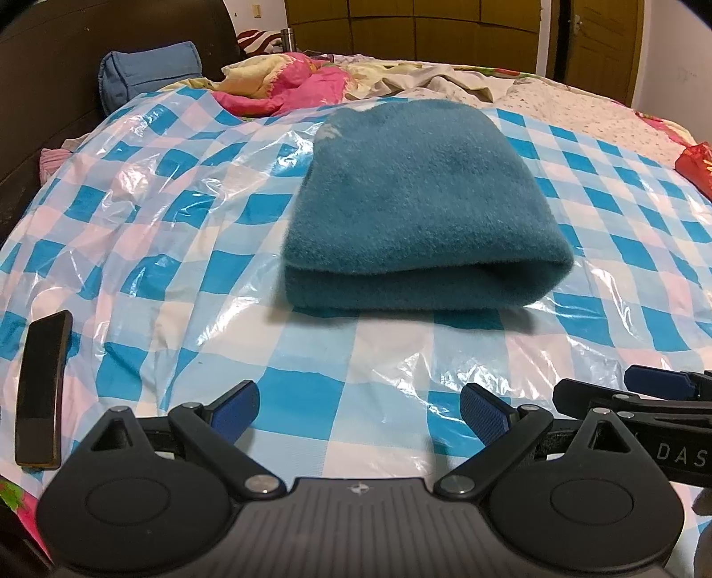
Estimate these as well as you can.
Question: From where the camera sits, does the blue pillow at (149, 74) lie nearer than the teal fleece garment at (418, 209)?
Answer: no

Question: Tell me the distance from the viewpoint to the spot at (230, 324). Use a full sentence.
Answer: From the lens, the spot at (230, 324) is about 24.4 cm away.

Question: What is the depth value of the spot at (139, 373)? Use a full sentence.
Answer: Relative to the camera, the spot at (139, 373) sits at a depth of 23.1 cm.

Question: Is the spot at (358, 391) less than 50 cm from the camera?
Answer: yes

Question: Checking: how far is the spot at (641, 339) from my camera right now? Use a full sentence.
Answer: The distance from the camera to the spot at (641, 339) is 21.8 cm.

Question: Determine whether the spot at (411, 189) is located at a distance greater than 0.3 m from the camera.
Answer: no

